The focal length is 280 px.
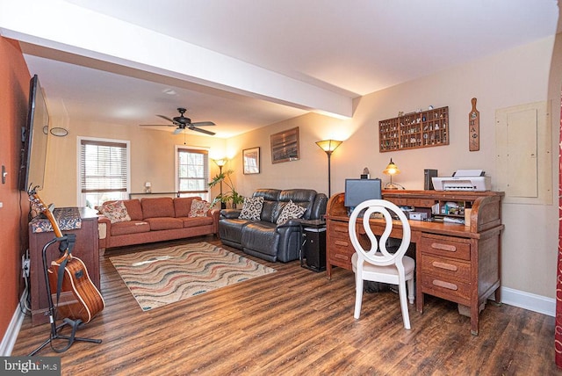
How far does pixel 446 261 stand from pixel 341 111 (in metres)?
2.43

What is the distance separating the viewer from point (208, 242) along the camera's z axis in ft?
17.2

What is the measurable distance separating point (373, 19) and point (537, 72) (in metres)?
1.68

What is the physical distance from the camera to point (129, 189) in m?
5.90

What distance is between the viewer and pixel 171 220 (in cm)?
535

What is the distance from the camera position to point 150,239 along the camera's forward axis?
5.02 meters

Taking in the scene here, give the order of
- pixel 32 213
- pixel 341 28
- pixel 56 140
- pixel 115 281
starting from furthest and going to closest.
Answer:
pixel 56 140 → pixel 115 281 → pixel 32 213 → pixel 341 28

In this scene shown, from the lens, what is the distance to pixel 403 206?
309 centimetres

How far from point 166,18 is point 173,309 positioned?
8.10ft

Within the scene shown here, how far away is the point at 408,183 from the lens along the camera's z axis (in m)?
3.45

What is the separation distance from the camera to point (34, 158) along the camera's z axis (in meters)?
2.45

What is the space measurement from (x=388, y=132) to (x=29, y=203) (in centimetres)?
427

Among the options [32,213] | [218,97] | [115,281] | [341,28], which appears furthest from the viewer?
[218,97]

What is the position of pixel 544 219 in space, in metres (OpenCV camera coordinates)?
(2.41, 0.28, 2.51)

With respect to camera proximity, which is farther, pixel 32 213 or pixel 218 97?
pixel 218 97

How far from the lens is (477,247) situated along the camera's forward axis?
6.96ft

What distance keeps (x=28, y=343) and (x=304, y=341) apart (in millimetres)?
2030

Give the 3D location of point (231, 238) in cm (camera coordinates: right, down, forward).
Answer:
(-86, 88, 479)

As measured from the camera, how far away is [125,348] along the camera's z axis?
1.96m

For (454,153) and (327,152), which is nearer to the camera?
(454,153)

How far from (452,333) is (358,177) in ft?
7.53

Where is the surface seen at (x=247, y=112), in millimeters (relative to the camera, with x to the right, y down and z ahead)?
(-586, -1316, 4766)
